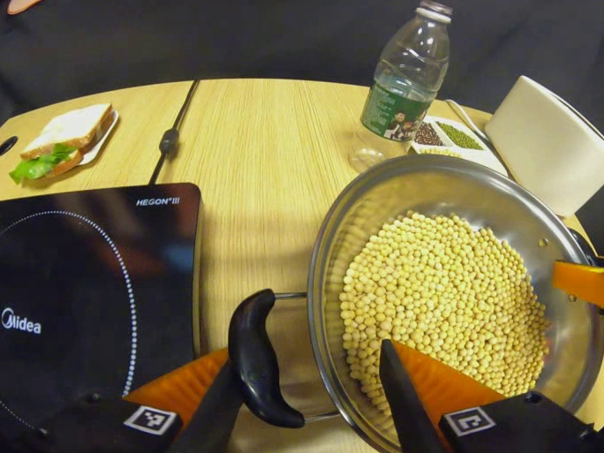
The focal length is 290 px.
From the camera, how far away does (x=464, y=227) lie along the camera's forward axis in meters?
0.25

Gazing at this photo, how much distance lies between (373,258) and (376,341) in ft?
0.25

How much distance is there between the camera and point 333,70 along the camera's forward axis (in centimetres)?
43.1

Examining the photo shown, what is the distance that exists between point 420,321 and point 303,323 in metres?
0.09

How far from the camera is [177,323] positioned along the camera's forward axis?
14.1 cm

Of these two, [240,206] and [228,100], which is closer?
[240,206]

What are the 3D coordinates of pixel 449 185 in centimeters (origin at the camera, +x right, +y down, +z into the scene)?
(13.8, -4.3, 23.4)

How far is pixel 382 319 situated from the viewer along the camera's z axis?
0.627ft

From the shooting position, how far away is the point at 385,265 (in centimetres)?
22.0

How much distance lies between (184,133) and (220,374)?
1.038 ft

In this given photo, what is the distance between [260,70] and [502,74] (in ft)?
1.70

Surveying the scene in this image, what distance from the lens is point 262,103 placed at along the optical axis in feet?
1.24

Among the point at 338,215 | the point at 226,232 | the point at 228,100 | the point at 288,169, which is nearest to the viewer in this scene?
the point at 338,215

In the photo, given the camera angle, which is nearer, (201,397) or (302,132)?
(201,397)

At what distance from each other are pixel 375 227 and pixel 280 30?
1.284ft

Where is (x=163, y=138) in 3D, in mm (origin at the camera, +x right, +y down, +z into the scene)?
(-154, -111, 269)

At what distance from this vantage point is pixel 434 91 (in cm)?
20.6

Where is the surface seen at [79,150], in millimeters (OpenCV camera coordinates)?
(-269, -103, 243)

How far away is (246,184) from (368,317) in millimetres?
182

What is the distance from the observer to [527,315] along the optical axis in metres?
0.20

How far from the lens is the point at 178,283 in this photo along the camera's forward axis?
0.513 ft

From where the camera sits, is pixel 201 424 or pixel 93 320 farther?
pixel 93 320

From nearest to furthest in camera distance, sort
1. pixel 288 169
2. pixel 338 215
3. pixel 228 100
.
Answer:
pixel 338 215 < pixel 288 169 < pixel 228 100
